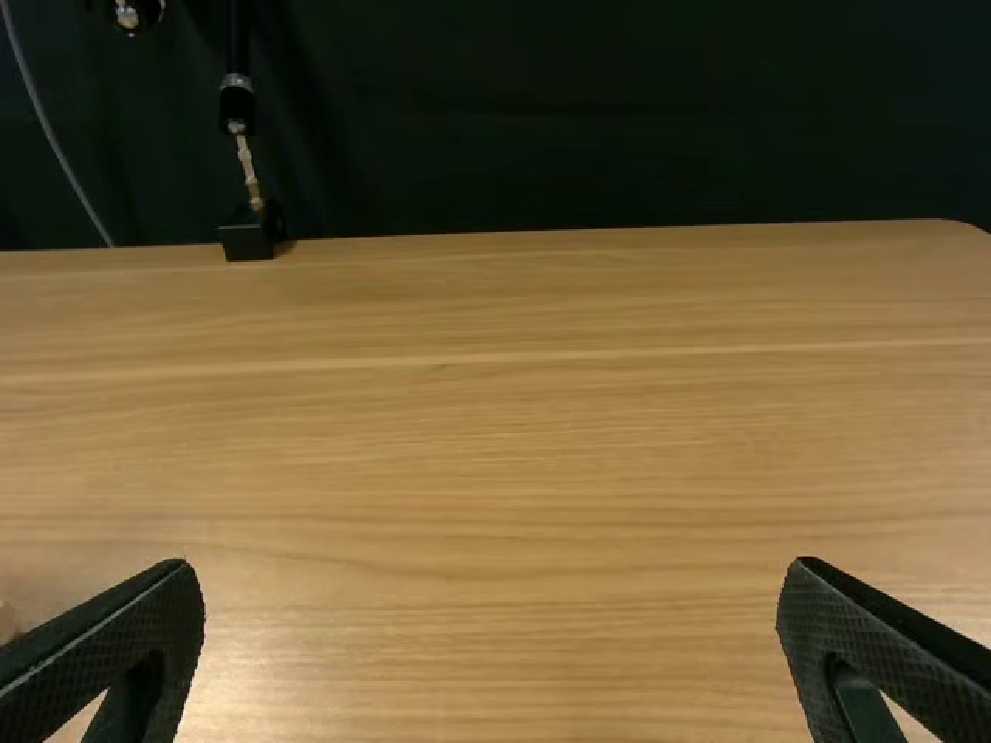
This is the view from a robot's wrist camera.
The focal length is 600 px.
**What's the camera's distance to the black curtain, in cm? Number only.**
66

